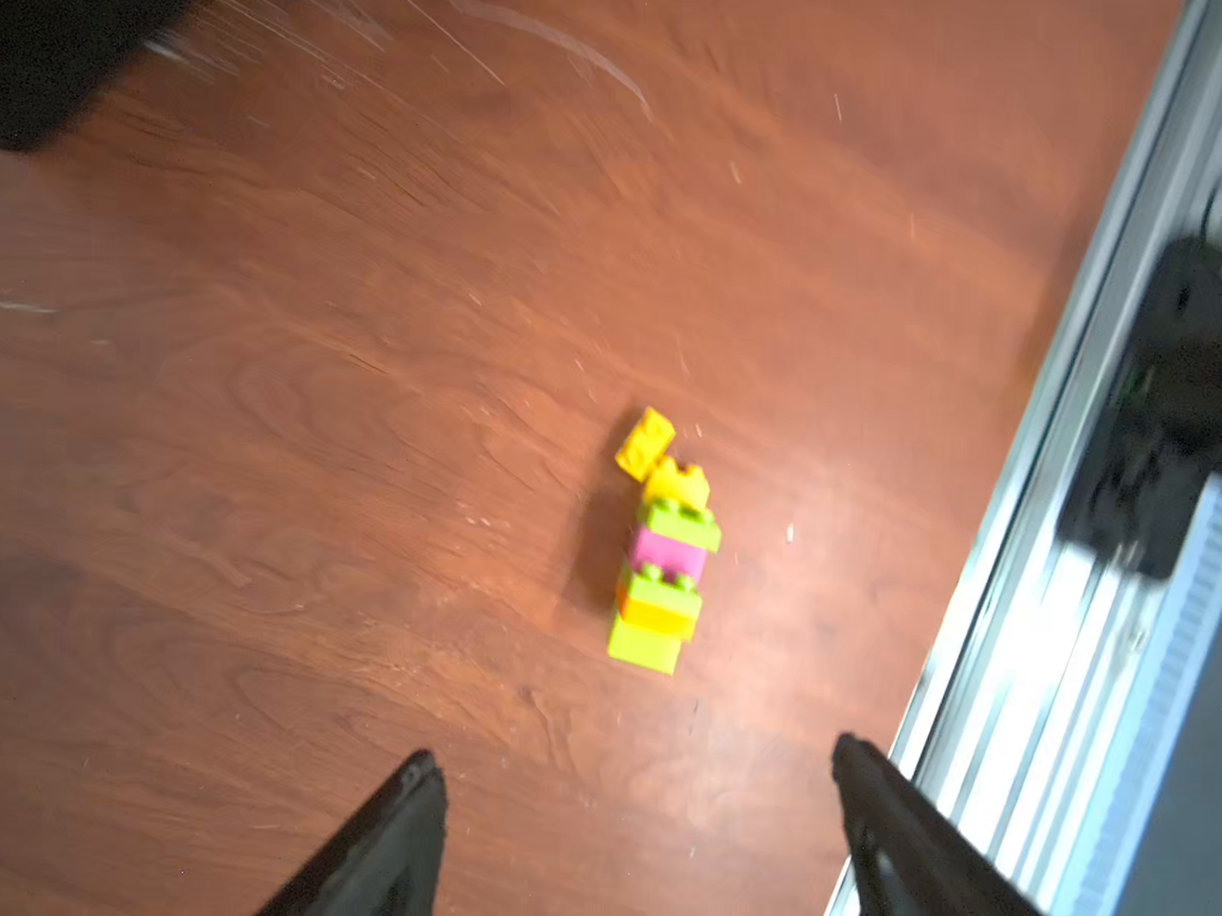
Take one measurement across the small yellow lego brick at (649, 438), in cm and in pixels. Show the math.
True size ≈ 3.5 cm
Edges: (627, 472), (664, 417)
Size in pixels = √((664 - 627)² + (472 - 417)²) = 66 px
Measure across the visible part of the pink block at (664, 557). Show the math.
True size ≈ 3.7 cm
Edges: (632, 545), (702, 572)
Size in pixels = √((702 - 632)² + (572 - 545)²) = 75 px
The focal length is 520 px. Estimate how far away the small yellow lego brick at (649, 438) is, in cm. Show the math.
Depth = focal length · true size / size in pixels = 520 · 3.5 / 66 = 27.6 cm
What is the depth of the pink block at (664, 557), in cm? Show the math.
Depth = focal length · true size / size in pixels = 520 · 3.7 / 75 = 25.7 cm
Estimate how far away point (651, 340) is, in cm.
30.3
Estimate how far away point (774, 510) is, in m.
0.31
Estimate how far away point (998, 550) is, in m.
0.32
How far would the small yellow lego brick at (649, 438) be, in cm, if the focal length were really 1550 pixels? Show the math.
Depth = focal length · true size / size in pixels = 1550 · 3.5 / 66 = 82.2 cm
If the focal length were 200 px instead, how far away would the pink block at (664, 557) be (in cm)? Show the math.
Depth = focal length · true size / size in pixels = 200 · 3.7 / 75 = 9.9 cm
